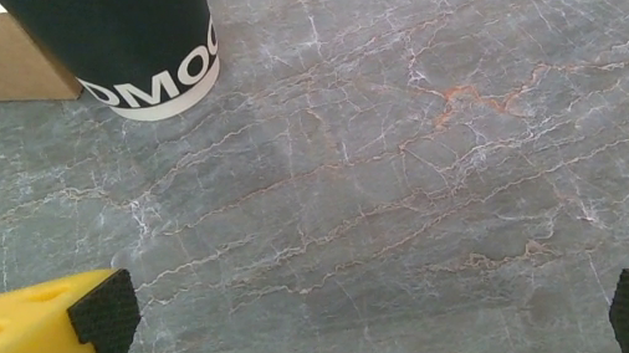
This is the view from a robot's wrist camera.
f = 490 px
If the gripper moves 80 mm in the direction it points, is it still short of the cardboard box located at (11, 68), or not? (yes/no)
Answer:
Yes.
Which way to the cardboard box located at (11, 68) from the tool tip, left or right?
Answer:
Left.
